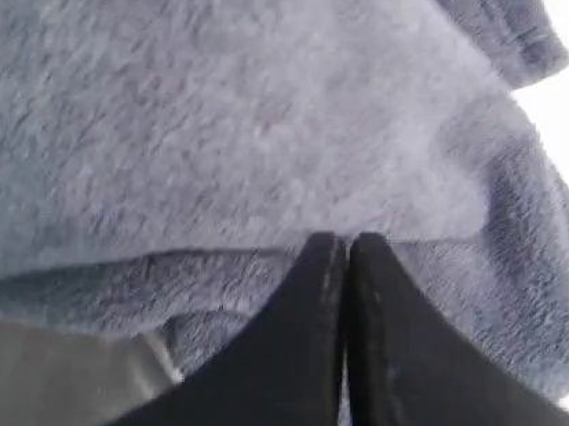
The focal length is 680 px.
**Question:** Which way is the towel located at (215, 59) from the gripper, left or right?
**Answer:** left

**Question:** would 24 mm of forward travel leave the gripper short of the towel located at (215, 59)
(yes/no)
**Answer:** yes

